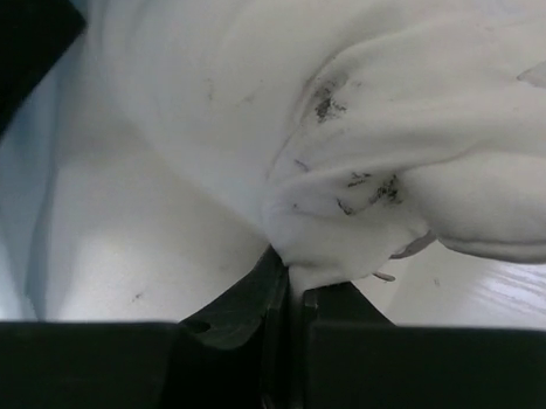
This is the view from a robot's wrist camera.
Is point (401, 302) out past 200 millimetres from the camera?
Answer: Yep.
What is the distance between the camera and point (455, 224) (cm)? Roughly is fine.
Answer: Approx. 11 centimetres.
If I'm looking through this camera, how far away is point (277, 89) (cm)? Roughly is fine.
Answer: Approx. 14 centimetres.
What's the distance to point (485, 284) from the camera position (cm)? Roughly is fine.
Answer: Approx. 22 centimetres.
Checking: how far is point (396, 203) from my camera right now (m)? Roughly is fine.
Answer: Approx. 0.12 metres.
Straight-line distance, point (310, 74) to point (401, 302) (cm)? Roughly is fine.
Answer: Approx. 17 centimetres.
